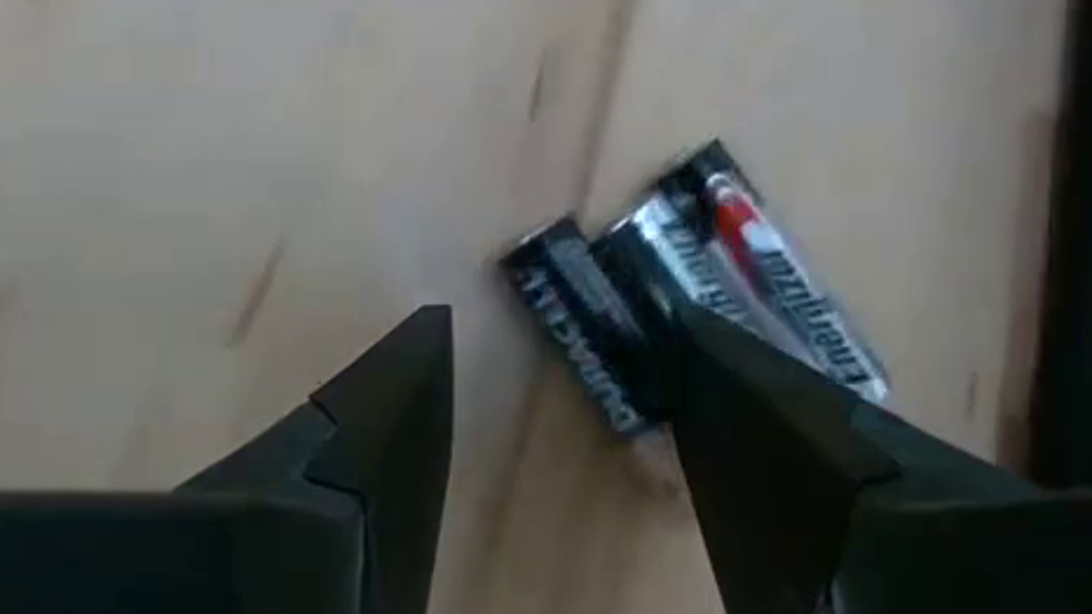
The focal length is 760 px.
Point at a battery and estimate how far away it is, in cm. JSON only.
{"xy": [582, 312], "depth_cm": 11.1}
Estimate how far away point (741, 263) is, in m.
0.115
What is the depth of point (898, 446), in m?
0.064
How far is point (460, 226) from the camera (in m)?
0.119
